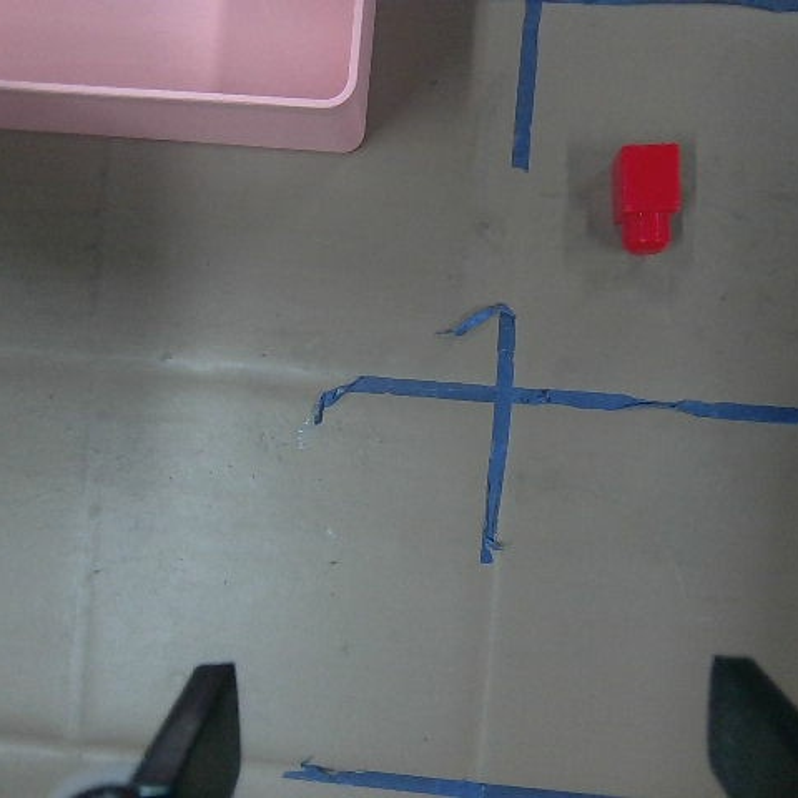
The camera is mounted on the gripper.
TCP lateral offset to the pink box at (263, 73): Left: 4.0 inches.
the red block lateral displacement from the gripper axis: Right: 4.6 inches.
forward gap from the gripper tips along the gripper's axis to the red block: 11.2 inches.
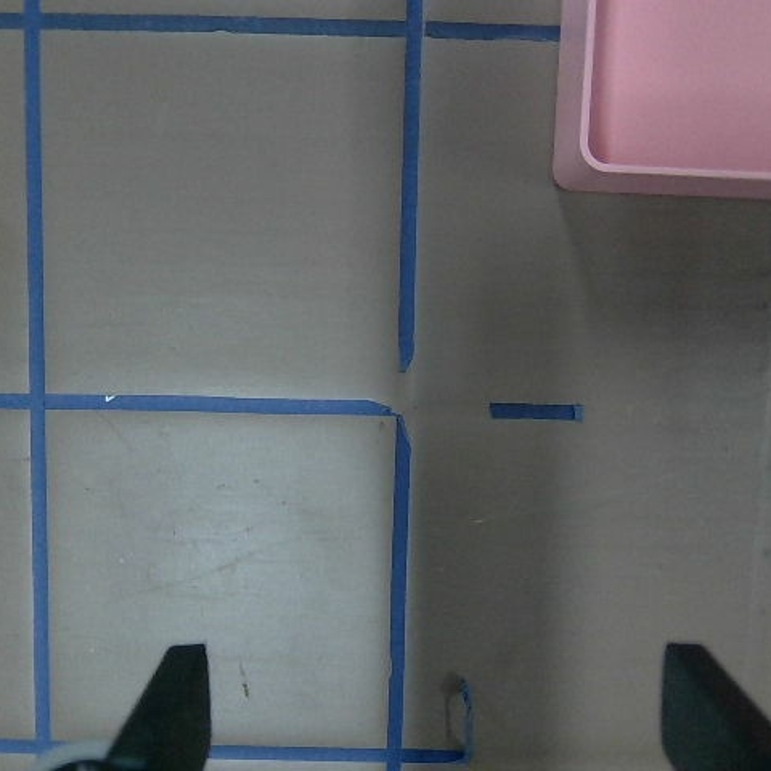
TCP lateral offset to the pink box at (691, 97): Right: 7.0 inches.
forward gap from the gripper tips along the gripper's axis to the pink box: 13.1 inches.
